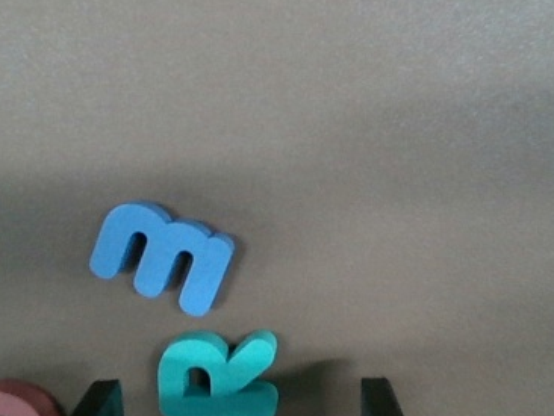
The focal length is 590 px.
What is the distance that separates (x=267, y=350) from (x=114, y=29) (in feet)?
0.324

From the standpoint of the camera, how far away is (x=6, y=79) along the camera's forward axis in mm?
164

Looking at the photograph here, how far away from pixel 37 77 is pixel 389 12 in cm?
9.9

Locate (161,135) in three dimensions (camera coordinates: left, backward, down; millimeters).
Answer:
(32, -164, -20)

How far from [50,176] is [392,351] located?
0.365 ft

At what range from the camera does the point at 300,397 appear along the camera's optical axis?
17.6cm

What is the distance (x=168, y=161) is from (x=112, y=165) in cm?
1.6

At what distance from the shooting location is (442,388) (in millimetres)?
173

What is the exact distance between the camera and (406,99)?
0.521 feet

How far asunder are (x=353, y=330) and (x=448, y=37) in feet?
0.284

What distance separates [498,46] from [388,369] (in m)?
0.096

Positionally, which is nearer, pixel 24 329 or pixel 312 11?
pixel 312 11

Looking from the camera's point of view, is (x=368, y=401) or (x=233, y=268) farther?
(x=233, y=268)

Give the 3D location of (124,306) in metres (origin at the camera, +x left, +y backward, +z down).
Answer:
(0.045, -0.174, 0.029)

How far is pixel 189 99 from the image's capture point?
16.2 cm

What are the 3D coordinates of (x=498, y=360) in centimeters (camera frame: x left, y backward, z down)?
(-6.4, -17.0, 4.4)

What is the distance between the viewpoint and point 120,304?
0.571ft

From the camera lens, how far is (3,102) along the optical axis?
0.542 feet

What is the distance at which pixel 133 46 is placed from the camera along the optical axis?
0.526ft

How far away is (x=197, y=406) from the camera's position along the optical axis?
0.170 meters
